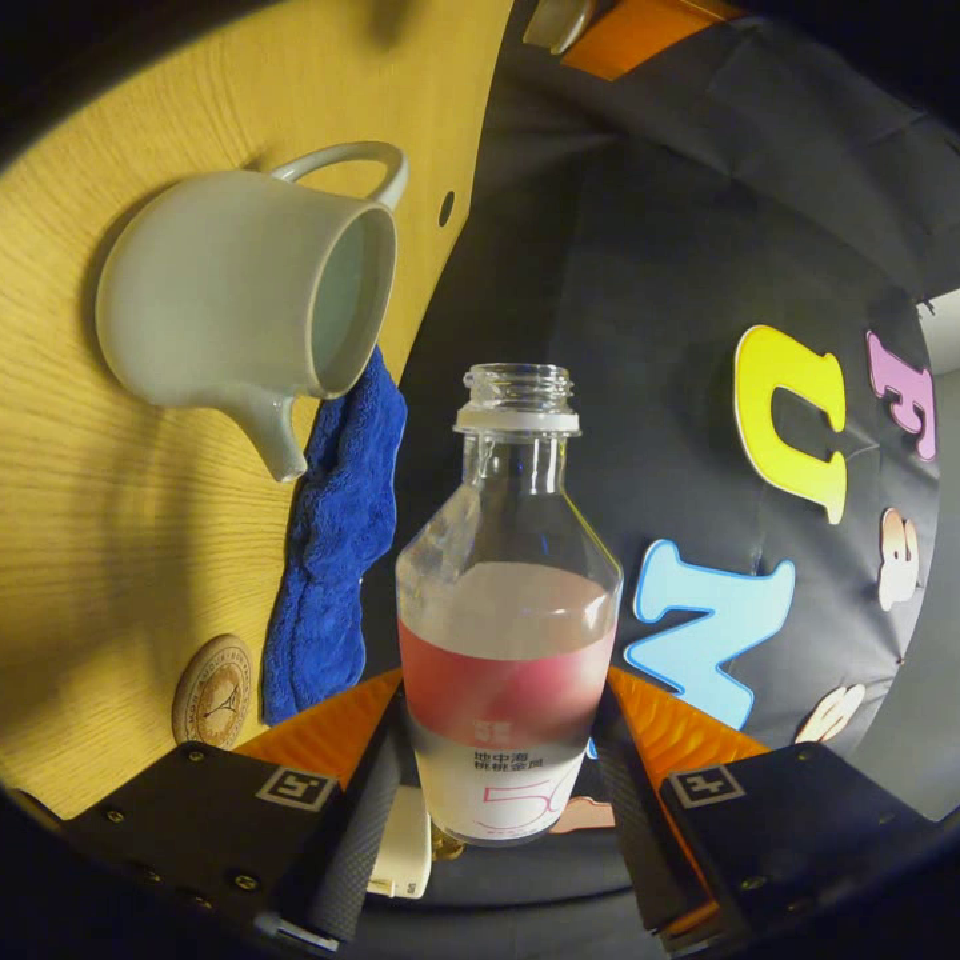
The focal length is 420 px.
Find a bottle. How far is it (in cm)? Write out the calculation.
Position in the image: (504, 568)
Edges: (398, 605), (618, 605)
Apparent size = 618 - 398 = 220 px
True size: about 5.1 cm
Distance from the camera = focal length * true size / apparent size = 420 * 5.1 / 220 = 9.7 cm
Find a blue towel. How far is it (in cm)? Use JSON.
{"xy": [344, 491], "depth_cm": 27.6}
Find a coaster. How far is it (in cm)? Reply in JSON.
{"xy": [214, 691], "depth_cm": 16.2}
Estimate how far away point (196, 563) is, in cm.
15.6
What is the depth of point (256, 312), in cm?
7.4
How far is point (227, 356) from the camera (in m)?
0.08
